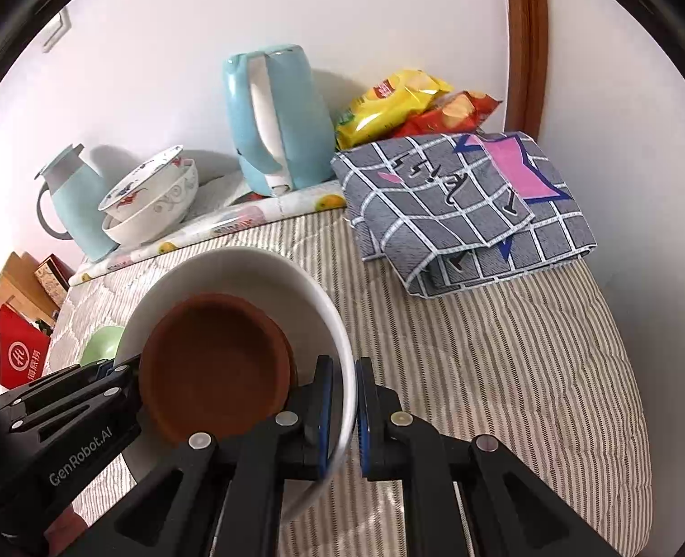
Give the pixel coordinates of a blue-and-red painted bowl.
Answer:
(143,179)

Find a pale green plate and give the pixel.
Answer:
(102,342)

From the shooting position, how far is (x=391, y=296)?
254mm

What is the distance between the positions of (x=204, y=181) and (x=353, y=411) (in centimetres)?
54.5

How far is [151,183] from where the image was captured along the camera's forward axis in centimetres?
31.4

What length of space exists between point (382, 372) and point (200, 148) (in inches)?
19.26

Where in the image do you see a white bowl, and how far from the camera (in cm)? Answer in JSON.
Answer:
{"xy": [247, 266], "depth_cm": 12.4}

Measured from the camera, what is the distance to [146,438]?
3.51 inches

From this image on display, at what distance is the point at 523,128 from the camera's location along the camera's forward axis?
404mm

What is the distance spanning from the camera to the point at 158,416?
0.294 ft

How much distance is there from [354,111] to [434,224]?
23.9 cm

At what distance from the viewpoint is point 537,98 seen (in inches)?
13.07

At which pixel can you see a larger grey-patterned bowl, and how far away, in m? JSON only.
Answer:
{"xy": [156, 216], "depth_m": 0.327}

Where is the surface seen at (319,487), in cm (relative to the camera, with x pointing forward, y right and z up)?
(6.5, -0.7, -6.1)

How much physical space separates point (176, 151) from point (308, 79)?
27.7 cm

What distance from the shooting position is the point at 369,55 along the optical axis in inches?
13.47

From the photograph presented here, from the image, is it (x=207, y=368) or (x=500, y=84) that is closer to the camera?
(x=207, y=368)

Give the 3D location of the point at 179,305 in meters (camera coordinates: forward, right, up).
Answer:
(0.114, -0.077, -0.012)

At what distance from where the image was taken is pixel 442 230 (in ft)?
0.736

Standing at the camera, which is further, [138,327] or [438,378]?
[438,378]

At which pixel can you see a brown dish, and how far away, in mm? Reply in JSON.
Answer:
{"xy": [215, 370], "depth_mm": 114}

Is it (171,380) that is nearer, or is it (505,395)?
(171,380)
